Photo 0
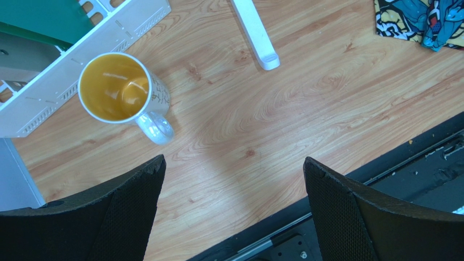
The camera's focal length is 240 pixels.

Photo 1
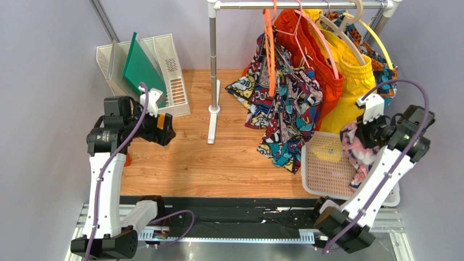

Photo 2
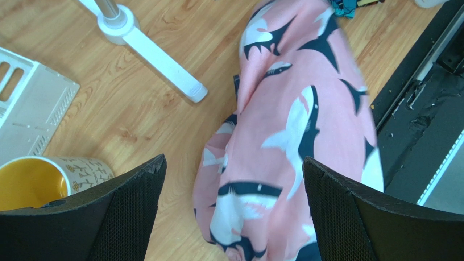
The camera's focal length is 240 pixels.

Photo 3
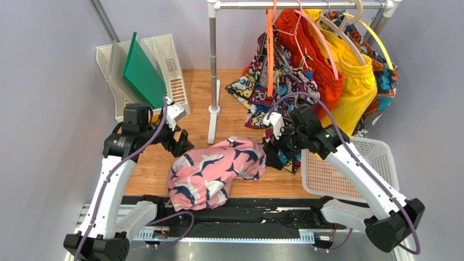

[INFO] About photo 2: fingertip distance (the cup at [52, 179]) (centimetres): 31.6
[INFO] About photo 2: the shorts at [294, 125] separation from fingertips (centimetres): 11.7
